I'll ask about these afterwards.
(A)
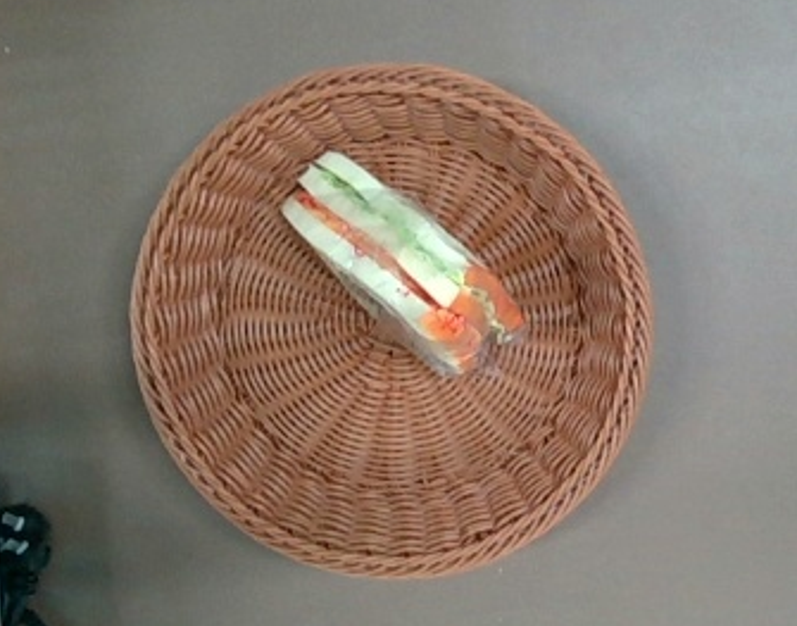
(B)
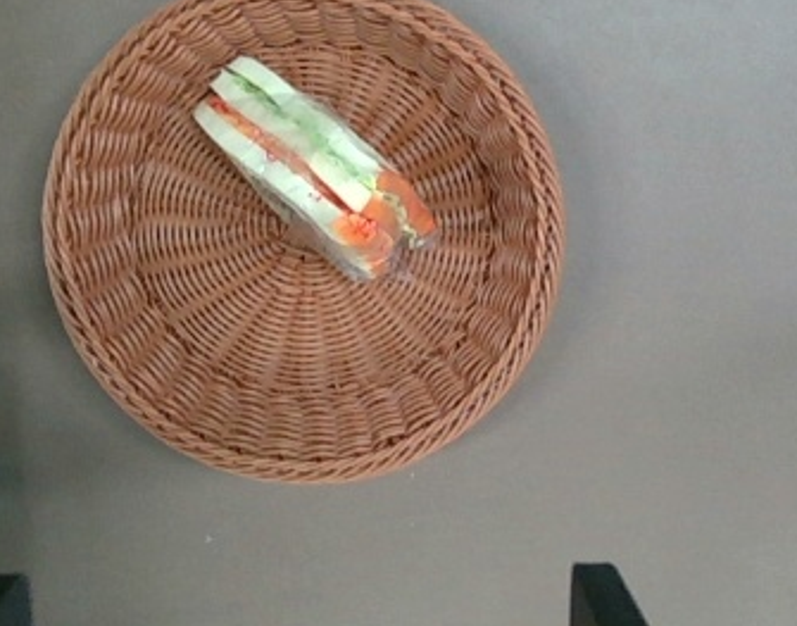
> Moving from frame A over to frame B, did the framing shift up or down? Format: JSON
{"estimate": "down"}
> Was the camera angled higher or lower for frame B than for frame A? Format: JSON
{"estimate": "lower"}
